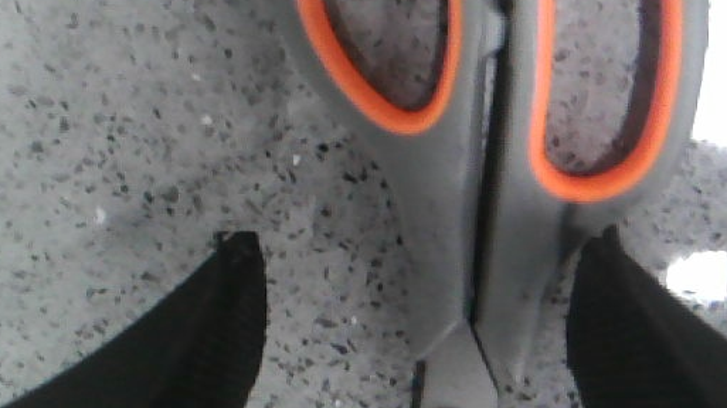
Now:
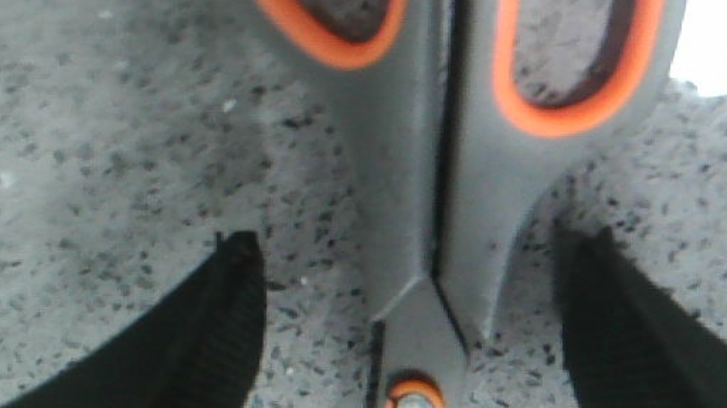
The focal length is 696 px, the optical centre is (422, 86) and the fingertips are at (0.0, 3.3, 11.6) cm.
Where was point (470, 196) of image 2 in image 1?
[506, 252]
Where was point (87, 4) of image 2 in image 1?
[180, 68]
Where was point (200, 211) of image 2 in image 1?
[267, 252]
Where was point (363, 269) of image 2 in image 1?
[408, 313]
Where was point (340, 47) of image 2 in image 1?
[395, 114]
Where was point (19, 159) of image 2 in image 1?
[113, 198]
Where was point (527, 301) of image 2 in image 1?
[555, 349]
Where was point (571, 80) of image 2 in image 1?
[597, 151]
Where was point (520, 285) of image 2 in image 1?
[549, 335]
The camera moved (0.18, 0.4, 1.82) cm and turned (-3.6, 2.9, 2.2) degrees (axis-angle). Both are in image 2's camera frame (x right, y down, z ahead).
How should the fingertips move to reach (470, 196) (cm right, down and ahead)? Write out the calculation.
Same point in image 1: (506, 252)
Lens distortion: small
With the camera's turn undone = (506, 252) rotated by (3.6, -2.9, -2.2) degrees = (475, 203)
Shift in y = 203 - 196 = 7 px, too small to triangulate
Estimated depth: about 11.6 cm
Right of the camera = (x - centre x) * depth / focal length = (470 - 422) * 11.6 / 696 = 0.8 cm
Down from the camera = (y - centre y) * depth / focal length = (196 - 86) * 11.6 / 696 = 1.8 cm
Offset = (right, down, depth) - fingertips = (0.8, 1.8, 11.6) - (0.0, 3.3, 11.6) = (0.8, -1.5, 0.0) cm
Would the fingertips close on that exact spot? maybe
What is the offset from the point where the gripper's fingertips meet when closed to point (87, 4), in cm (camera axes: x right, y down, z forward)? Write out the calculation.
Same point in image 1: (180, 68)
Lens distortion: small
With the camera's turn undone = (180, 68) rotated by (3.6, -2.9, -2.2) degrees = (138, 34)
Shift in x = 138 - 87 = 51 px
Pixels from centre = 138 - 422 = -284 px
Depth = (focal length * move right - pixels from centre * move ahead) / shift = (696 * 0.18 - (-284) * 1.82) / 51 = (125.28 - (-516.88)) / 51 = 642.16 / 51 = 12.6 cm
Right of the camera = (x - centre x) * depth / focal length = (87 - 422) * 12.6 / 696 = -6.1 cm
Down from the camera = (y - centre y) * depth / focal length = (4 - 86) * 12.6 / 696 = -1.5 cm
Offset = (right, down, depth) - fingertips = (-6.1, -1.5, 12.6) - (0.0, 3.3, 11.6) = (-6.1, -4.8, 1.0) cm
Would the fingertips close on that exact spot? no
